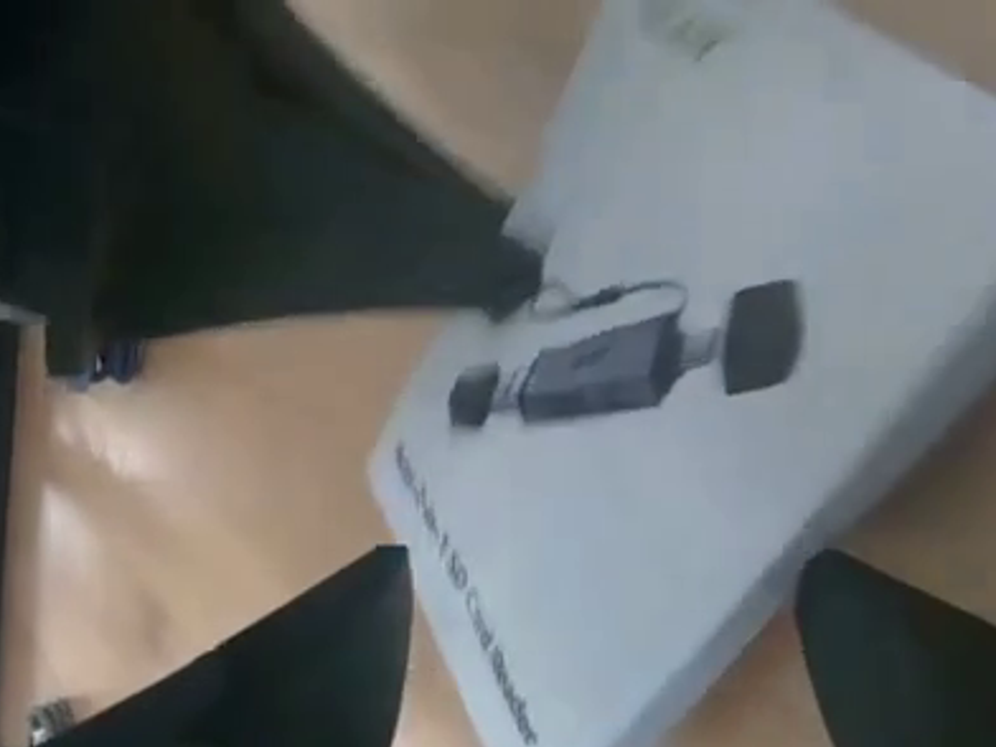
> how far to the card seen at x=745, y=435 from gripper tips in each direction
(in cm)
1.9 centimeters to the right / 1.8 centimeters up / 1.5 centimeters forward
